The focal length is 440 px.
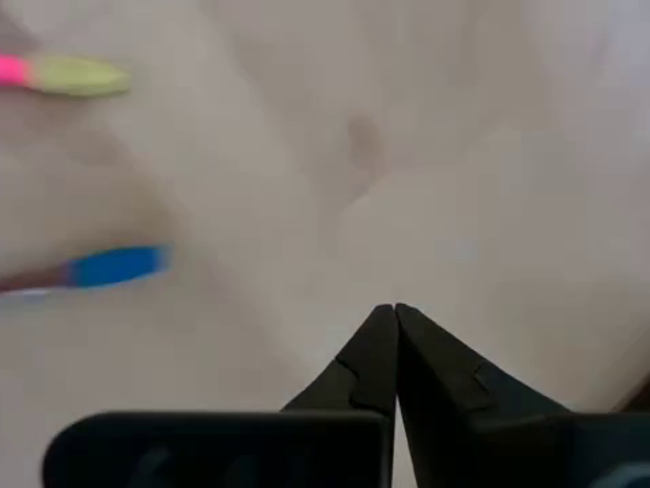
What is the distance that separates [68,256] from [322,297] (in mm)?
91

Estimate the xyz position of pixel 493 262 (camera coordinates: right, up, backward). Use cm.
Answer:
(8.3, -0.9, -21.1)

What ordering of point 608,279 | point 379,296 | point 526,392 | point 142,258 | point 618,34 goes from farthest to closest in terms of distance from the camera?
point 608,279, point 618,34, point 379,296, point 142,258, point 526,392

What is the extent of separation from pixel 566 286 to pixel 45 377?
0.796 feet

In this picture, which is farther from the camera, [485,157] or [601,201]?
[601,201]

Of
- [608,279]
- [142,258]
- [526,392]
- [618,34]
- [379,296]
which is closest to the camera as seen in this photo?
[526,392]

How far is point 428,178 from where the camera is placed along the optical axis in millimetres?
189

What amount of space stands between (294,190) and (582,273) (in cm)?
17.4

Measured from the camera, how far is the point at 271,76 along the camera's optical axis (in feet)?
0.518

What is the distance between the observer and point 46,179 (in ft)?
0.459

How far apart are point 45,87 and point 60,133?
13 millimetres

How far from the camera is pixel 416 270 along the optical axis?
195mm

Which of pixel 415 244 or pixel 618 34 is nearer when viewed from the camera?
pixel 415 244

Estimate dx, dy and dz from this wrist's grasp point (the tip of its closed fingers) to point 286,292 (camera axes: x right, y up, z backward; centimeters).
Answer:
(-3.2, 0.0, -6.7)

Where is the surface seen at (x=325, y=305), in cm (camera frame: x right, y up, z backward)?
(0.1, -2.6, -18.2)

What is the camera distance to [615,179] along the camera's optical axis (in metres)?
0.232

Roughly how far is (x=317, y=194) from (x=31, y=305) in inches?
4.05

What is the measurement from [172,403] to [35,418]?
0.043m

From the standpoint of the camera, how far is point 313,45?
16.1 centimetres

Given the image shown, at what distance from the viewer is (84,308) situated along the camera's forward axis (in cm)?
15.0

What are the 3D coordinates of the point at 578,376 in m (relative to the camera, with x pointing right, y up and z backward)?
(0.152, -0.079, -0.252)

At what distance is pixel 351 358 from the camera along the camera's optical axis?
2.90 inches

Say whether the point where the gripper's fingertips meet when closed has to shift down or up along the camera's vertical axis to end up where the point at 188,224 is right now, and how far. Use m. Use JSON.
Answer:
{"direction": "up", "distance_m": 0.026}

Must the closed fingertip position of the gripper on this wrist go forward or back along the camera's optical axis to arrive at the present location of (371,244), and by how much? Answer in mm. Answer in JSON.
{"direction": "forward", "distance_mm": 77}

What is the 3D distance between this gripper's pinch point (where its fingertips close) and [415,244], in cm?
9.0

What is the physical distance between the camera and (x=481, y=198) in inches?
7.92

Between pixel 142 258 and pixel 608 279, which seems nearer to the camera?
pixel 142 258
